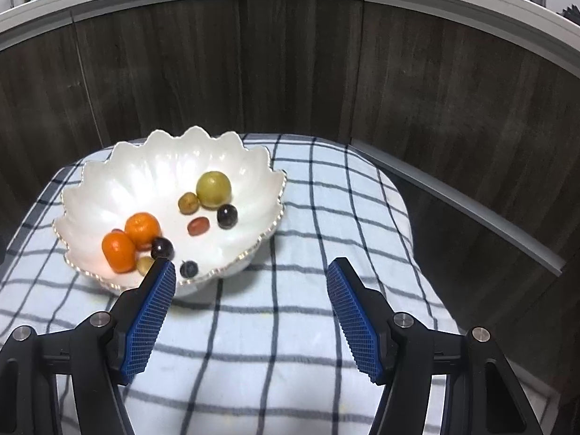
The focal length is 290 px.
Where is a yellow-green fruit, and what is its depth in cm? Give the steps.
Location: (214, 187)
Endpoints: (213, 171), (213, 208)
Span in the image = 208 - 171 = 37 px
Real span ~ 4.7 cm
Depth = focal length * real span / span in the image = 290 * 4.7 / 37 = 36.8 cm
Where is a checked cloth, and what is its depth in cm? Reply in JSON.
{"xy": [250, 380], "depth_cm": 21.0}
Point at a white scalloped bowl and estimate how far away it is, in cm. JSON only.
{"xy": [148, 176], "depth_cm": 41.9}
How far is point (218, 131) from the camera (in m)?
0.87
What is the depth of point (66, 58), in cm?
47.6
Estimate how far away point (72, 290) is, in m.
0.28
